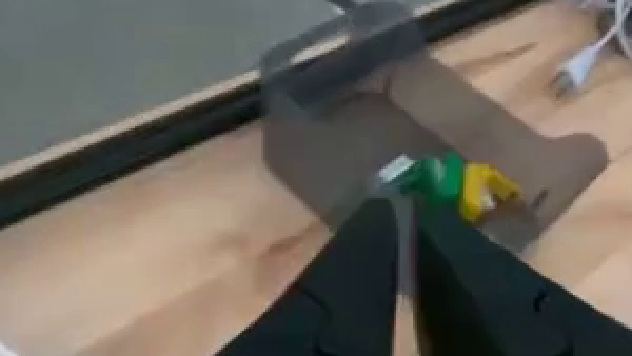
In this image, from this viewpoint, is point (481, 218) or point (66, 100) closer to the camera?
point (481, 218)

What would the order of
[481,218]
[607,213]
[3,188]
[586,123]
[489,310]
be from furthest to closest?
1. [586,123]
2. [607,213]
3. [481,218]
4. [3,188]
5. [489,310]

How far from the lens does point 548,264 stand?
453 millimetres

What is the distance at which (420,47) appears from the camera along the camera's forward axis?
1.622 ft

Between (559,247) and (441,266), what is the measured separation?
410 millimetres

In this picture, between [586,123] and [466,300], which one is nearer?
[466,300]

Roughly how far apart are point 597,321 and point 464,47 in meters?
0.551

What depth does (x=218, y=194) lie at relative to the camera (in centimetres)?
45.3

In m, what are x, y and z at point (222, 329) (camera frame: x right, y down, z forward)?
(-0.052, 0.084, 0.395)

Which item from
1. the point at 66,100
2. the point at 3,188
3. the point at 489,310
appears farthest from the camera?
the point at 66,100

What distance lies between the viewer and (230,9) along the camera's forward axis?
1.952 metres

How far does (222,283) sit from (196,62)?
1.444 meters

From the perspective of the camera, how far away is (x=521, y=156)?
467 millimetres

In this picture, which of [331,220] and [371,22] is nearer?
[331,220]

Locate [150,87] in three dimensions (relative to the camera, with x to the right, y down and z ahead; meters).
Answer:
(-0.411, -0.228, 1.705)

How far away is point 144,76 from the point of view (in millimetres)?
1723

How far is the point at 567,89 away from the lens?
57.2 centimetres

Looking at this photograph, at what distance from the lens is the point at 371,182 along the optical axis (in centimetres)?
39.2

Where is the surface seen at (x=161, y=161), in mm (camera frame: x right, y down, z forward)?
(-104, -12, 464)

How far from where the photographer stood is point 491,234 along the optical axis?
460 millimetres

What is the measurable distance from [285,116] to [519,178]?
17.4 centimetres

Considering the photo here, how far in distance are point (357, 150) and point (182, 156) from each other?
0.123 m
